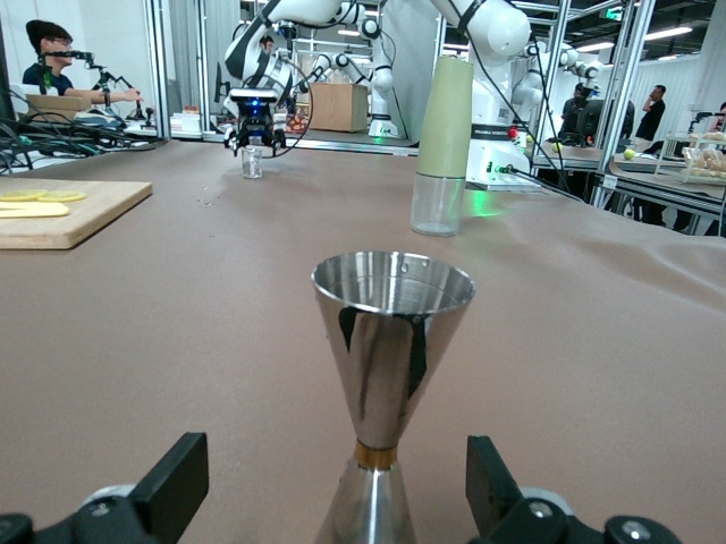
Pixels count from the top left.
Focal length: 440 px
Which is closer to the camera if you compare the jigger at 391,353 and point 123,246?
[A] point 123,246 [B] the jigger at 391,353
[B] the jigger at 391,353
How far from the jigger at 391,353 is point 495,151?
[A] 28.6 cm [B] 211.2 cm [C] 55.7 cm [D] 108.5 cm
[D] 108.5 cm
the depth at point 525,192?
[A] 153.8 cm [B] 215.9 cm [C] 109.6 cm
[C] 109.6 cm
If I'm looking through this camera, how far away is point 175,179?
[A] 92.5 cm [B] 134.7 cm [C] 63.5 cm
[A] 92.5 cm
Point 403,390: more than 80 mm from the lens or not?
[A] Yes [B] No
[A] Yes
